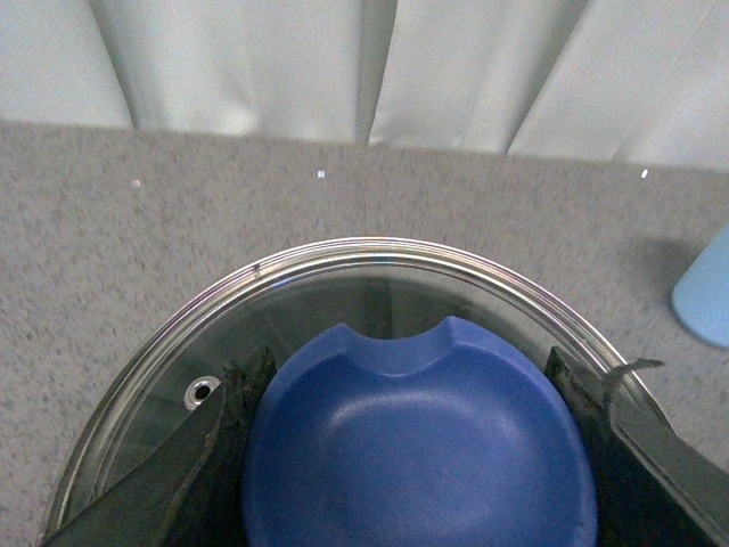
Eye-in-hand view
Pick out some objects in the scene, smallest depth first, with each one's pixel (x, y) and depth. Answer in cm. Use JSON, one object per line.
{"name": "light blue cup", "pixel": [701, 296], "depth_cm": 28.9}
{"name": "white curtain", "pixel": [647, 81], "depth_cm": 34.1}

